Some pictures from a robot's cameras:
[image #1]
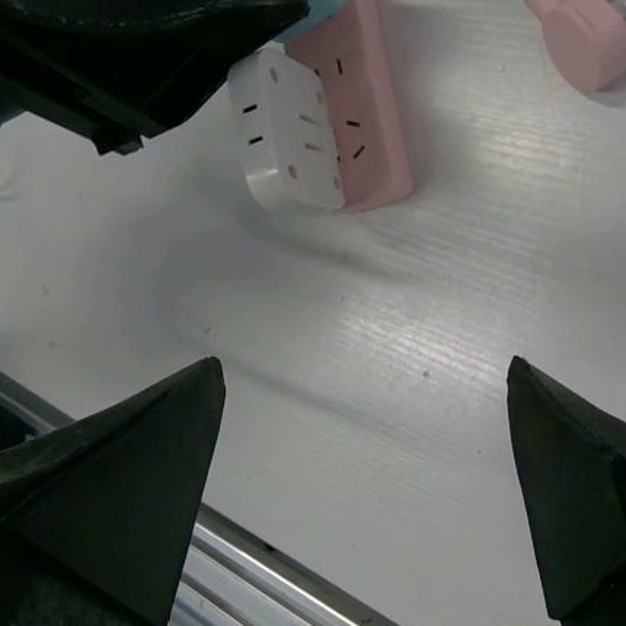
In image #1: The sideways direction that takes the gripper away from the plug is left.
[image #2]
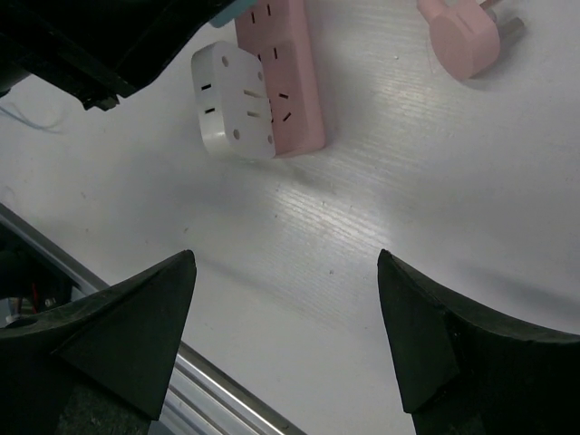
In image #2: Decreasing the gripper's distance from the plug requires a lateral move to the right.
